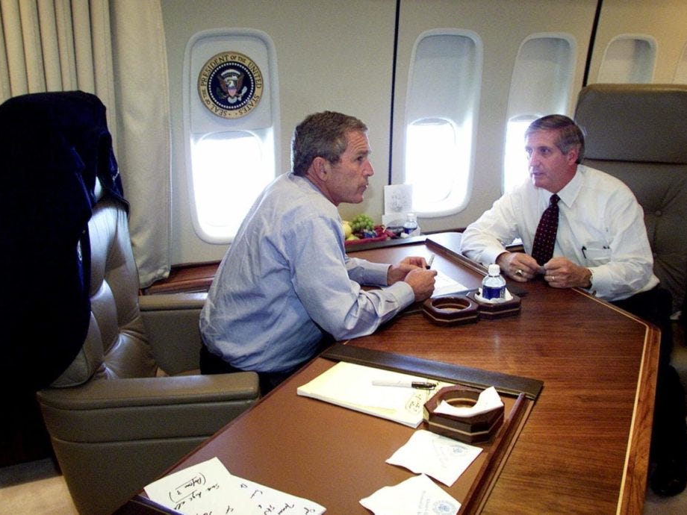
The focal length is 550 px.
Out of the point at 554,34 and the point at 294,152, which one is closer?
the point at 294,152

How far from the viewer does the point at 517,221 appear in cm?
251

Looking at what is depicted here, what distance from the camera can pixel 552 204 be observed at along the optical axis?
2.33m

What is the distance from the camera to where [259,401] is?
127 cm

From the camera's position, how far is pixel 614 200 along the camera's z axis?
2239mm

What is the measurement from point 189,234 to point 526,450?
90.5 inches

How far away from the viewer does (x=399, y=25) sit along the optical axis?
10.0 feet

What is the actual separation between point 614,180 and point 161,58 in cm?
203

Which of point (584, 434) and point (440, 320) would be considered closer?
point (584, 434)

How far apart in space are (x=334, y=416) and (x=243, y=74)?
2.16m

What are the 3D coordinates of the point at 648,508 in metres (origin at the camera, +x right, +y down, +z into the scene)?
(1.16, 0.96, 2.07)

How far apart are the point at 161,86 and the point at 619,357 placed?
209 centimetres

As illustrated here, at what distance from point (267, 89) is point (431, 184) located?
4.51 feet

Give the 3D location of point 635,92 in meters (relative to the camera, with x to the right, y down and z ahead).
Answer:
(1.36, -0.77, 2.54)

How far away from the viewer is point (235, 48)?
9.18 ft

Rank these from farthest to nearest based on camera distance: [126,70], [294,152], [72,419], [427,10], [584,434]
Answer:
[427,10]
[126,70]
[294,152]
[72,419]
[584,434]

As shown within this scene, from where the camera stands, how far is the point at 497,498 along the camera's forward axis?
95 centimetres

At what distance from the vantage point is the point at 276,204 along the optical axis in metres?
1.64

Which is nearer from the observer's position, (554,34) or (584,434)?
(584,434)

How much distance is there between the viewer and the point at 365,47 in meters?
3.03

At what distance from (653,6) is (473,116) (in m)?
1.35

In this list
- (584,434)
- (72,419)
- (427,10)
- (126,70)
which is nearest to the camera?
(584,434)

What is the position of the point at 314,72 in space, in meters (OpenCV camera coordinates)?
(-0.16, -1.01, 2.97)
